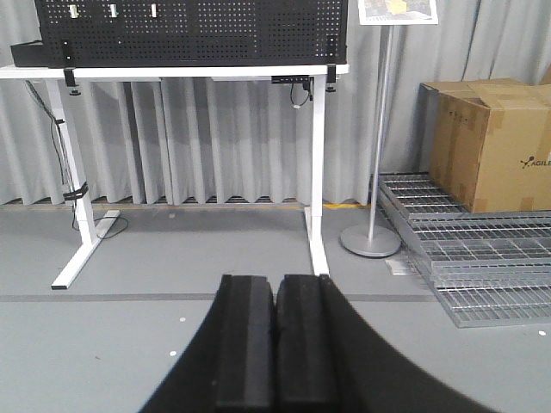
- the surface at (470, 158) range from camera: 1.80 metres.
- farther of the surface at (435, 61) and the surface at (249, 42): The surface at (435, 61).
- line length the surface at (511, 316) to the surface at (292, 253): 0.88 metres.
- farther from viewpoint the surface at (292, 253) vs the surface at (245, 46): The surface at (292, 253).
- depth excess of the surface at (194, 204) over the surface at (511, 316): 0.87 metres.
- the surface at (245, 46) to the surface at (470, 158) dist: 1.05 metres.
